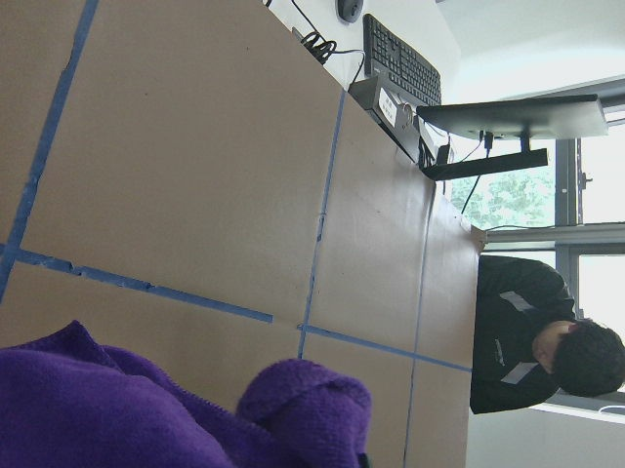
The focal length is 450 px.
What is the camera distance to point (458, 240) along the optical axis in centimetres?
121.3

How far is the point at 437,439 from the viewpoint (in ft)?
3.450

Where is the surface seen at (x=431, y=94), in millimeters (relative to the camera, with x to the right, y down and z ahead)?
(342, -414, 1315)

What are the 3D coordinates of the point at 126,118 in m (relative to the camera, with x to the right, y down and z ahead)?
(-0.179, -0.114, 0.436)

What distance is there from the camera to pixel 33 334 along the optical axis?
0.363 m

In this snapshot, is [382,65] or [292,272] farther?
[382,65]

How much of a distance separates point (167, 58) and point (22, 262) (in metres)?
0.251

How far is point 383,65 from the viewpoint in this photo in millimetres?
1077

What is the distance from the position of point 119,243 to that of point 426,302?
0.754 metres

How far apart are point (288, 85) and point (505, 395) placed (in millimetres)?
1432

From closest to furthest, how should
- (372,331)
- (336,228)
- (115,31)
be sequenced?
(115,31) → (336,228) → (372,331)

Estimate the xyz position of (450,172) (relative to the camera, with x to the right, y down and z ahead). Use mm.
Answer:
(345, -162, 1137)

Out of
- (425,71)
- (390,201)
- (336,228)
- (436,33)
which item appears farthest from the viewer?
(436,33)

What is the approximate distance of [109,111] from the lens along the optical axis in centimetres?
42.3

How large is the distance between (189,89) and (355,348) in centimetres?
49.0

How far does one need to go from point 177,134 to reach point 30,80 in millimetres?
145

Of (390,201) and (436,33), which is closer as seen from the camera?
(390,201)

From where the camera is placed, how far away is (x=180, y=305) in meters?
0.480

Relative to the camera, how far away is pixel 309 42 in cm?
78.1

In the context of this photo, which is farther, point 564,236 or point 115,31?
point 564,236

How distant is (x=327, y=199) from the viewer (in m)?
0.713

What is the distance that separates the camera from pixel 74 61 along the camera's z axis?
397 millimetres

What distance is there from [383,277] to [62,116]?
610 mm
